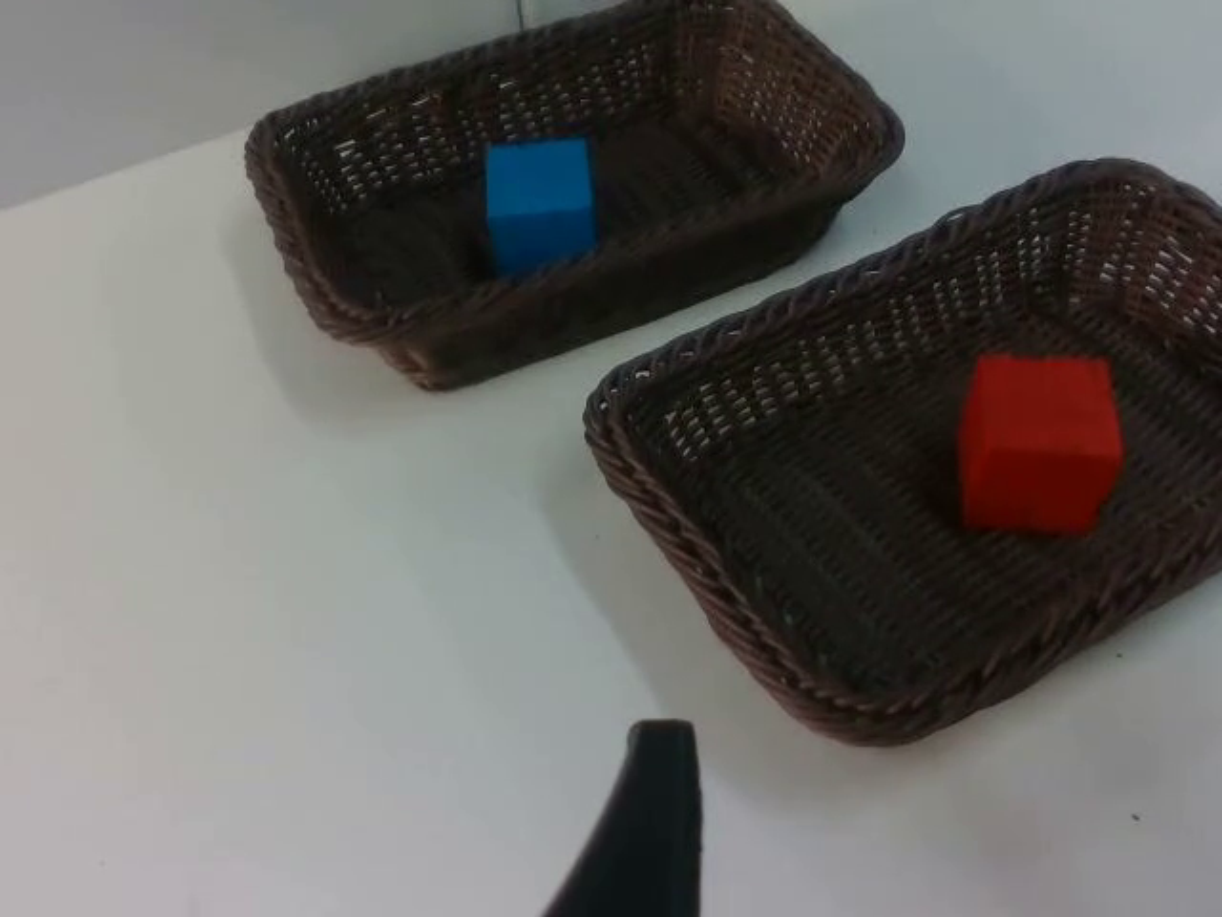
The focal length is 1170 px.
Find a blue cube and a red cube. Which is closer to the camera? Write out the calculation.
Blue cube: at (541, 190), depth ≈ 54.8 cm
Red cube: at (1041, 449), depth ≈ 43.3 cm
Comparison: 43.3 < 54.8
Answer: red cube
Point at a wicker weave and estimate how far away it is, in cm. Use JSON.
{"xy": [778, 444], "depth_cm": 51.0}
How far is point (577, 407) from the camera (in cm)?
55.1
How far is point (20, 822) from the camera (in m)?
0.435
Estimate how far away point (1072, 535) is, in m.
0.468
